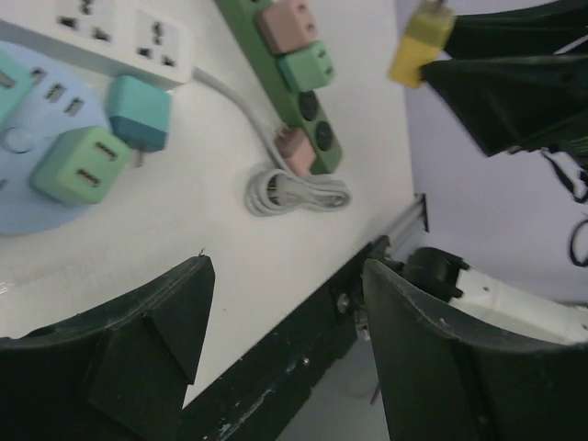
**Question:** With respect to the white power strip at pixel <111, 37>, is the green power strip at pixel <299, 109> on the right or the left as seen in the photo?
A) left
B) right
**Answer:** B

**Question:** Would the round blue socket hub be too far for the gripper if its fingertips can move just 9cm?
A) Yes
B) No
**Answer:** A

**Question:** Does the green power strip at pixel <299, 109> lie closer to the camera than the yellow plug, or farther from it?
A) closer
B) farther
**Answer:** B

**Question:** In image coordinates, is the yellow plug located right or left of the round blue socket hub?
A) left
B) right
**Answer:** B

**Question:** Does moving the gripper forward 9cm result in the fingertips stopping short of the white power strip at pixel <111, 37>?
A) No
B) Yes
**Answer:** B

**Question:** in the photo, does the yellow plug have to go down or up to get to the round blue socket hub?
A) up
B) down
**Answer:** B

